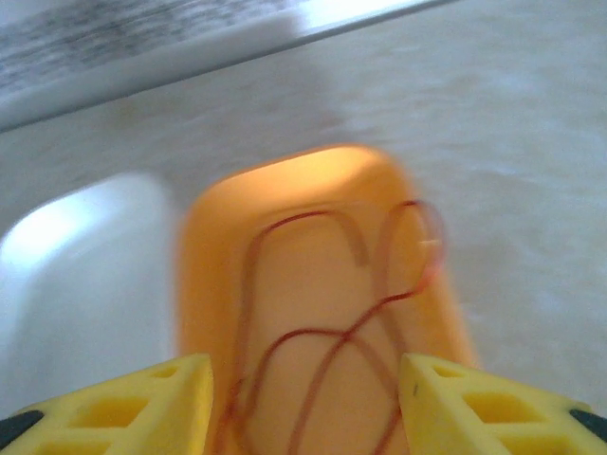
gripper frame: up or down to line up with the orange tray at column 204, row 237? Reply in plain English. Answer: In the gripper frame, pointing straight at the orange tray at column 204, row 237 requires the gripper to move down.
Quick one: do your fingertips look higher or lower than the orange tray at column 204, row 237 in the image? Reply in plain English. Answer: In the image, the fingertips appear lower than the orange tray at column 204, row 237.
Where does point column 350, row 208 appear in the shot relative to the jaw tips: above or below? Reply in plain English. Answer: In the shot, point column 350, row 208 is above the jaw tips.
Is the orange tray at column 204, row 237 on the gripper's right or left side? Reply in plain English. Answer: With the gripper as reference, the orange tray at column 204, row 237 sits to the left.
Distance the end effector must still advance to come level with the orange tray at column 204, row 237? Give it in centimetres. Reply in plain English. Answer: The forward distance from the fingertips along the gripper's axis to the orange tray at column 204, row 237 is 18 centimetres.
